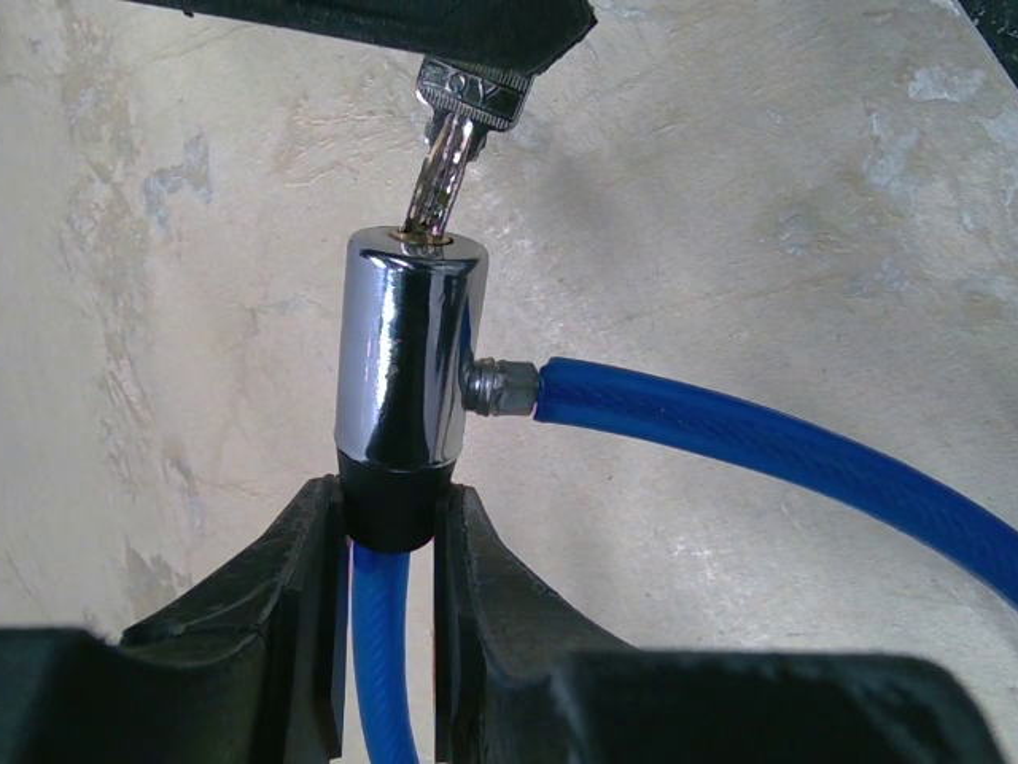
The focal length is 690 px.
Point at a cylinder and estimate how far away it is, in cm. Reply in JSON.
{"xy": [411, 279], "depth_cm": 11.0}
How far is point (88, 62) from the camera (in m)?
0.351
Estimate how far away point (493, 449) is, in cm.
24.9
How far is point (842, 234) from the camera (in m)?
0.177
